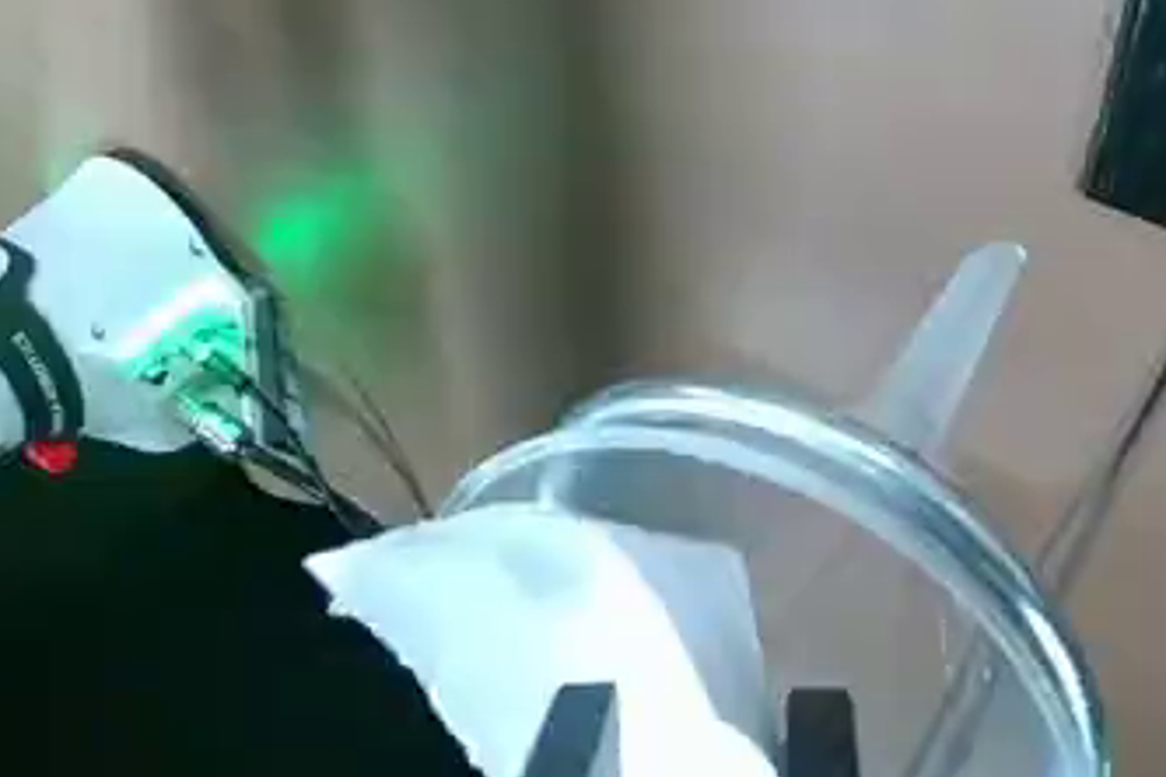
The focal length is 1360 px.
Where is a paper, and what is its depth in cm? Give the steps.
Position in the image: (502, 603)
Edges: (477, 762), (738, 561)
Apparent size = sqrt((738 - 477)**2 + (762 - 561)**2) = 329 px
Physical size ~ 3.9 cm
Depth = focal length * physical size / apparent size = 1360 * 3.9 / 329 = 16.1 cm
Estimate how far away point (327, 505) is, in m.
0.948
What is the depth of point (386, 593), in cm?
15.3
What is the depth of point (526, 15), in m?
0.605
